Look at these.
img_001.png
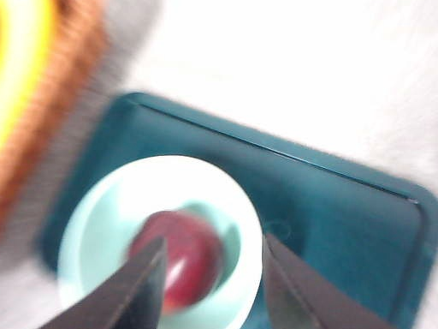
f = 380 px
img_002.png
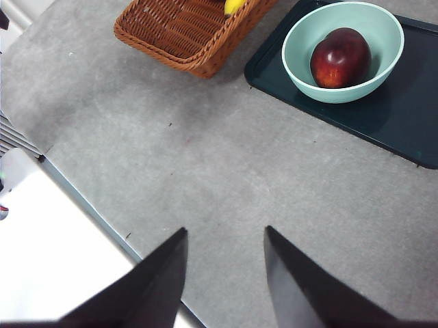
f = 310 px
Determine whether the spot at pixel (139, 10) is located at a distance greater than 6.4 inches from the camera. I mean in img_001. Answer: Yes.
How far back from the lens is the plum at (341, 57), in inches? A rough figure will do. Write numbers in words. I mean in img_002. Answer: Thirteen inches.
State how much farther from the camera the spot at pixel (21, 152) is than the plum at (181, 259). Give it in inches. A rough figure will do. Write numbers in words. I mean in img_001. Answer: Three inches.
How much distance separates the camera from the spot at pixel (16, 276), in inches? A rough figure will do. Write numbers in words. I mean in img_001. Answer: Twelve inches.
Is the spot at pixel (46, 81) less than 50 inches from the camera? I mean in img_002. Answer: Yes.
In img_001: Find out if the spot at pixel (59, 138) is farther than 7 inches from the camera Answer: Yes.
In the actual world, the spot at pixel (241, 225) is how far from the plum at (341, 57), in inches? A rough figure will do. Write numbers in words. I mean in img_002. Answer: Eight inches.
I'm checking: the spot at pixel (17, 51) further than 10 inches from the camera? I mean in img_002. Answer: Yes.
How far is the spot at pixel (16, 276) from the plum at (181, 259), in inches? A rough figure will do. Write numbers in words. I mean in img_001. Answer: Six inches.
